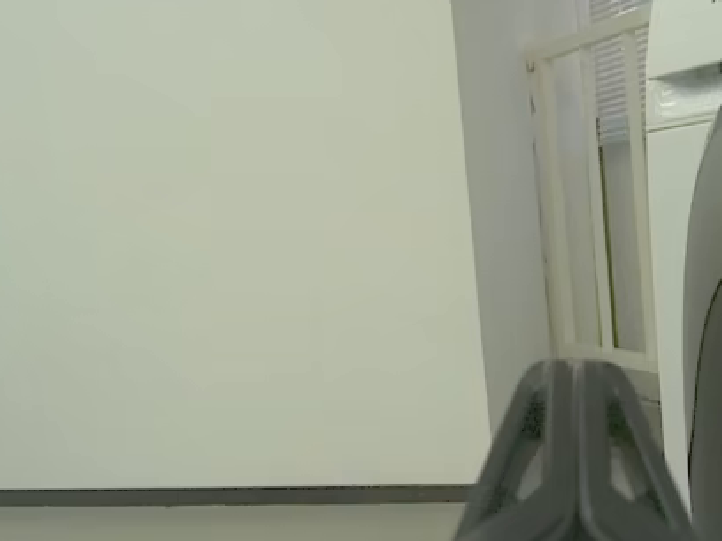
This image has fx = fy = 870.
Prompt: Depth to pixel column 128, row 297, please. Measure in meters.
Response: 1.946

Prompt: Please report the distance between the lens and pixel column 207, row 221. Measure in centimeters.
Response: 185.1

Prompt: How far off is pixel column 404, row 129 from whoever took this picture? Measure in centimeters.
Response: 163.6

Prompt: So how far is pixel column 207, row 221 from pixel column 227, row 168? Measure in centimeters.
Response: 11.7

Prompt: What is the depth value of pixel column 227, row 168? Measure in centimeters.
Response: 181.8

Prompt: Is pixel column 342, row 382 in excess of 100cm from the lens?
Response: Yep.

